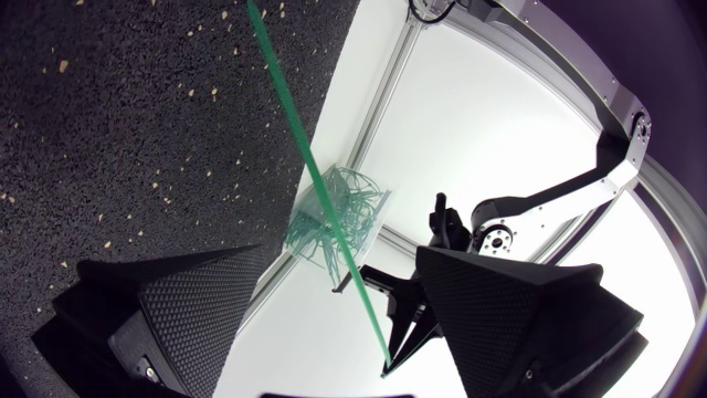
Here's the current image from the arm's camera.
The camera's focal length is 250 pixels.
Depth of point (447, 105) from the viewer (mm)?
approximately 626 mm
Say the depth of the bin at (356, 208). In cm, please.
approximately 52.6 cm
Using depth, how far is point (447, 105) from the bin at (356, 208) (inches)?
approximately 15.3 in
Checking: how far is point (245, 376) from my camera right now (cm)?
approximately 41.7 cm
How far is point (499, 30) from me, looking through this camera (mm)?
approximately 423 mm
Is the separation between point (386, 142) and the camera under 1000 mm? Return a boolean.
true
